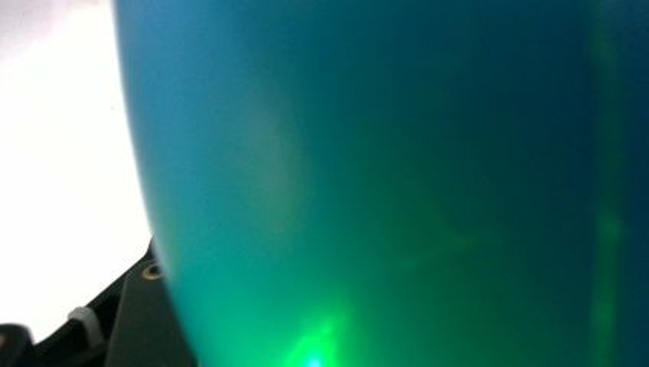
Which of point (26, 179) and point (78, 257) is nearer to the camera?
point (78, 257)

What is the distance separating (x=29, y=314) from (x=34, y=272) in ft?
0.077

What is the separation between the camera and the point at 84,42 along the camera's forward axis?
0.958ft

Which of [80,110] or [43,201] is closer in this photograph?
[43,201]

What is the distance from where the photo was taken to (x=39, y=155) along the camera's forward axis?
231mm

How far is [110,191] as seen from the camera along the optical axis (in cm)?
21.1

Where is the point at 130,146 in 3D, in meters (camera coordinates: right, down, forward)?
(-0.133, -0.026, 0.228)

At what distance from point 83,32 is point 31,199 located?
17.3 cm

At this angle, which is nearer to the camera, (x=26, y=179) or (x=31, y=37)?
(x=26, y=179)

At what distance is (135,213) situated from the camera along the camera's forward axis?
201mm

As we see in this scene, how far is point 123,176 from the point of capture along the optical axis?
216 millimetres

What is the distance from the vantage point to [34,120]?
0.249m

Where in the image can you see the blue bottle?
(383, 184)

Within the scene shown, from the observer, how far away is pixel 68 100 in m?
0.256

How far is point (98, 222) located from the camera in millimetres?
200

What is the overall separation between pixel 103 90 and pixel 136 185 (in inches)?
4.02

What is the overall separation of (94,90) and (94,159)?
2.75 inches

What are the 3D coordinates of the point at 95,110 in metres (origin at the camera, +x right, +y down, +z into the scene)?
(-0.171, -0.054, 0.248)
